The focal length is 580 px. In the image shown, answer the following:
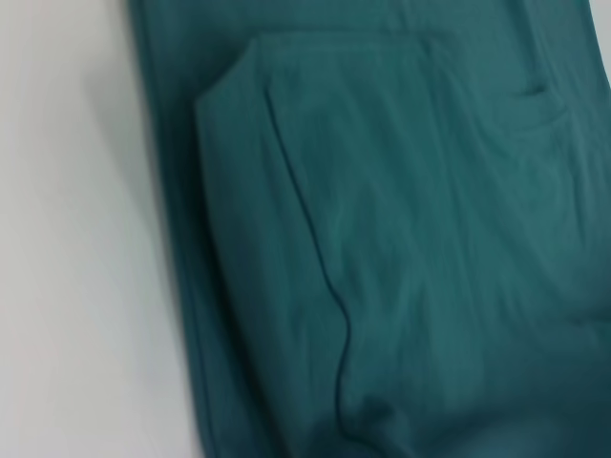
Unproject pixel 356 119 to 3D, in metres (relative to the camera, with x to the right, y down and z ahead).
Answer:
(0.028, -0.055, 0.285)

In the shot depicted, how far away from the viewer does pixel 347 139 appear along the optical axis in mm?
276

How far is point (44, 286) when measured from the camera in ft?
0.542

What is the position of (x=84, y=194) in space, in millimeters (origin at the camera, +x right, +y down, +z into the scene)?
(-66, -12, 180)

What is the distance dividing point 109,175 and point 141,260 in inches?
1.15

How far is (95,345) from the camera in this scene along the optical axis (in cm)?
17.2

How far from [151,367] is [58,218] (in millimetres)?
54

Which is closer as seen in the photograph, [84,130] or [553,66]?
[84,130]

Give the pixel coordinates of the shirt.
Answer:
(401, 239)

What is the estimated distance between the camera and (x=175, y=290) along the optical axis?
194 mm

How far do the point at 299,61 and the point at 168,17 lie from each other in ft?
0.219

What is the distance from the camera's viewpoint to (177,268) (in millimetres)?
196

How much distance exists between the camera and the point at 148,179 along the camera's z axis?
0.196 meters

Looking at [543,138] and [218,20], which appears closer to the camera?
[218,20]

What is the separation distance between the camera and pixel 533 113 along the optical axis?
439 millimetres

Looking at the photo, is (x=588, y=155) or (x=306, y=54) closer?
(x=306, y=54)

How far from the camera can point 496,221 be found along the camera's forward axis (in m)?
0.362

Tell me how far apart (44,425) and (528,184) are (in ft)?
1.125
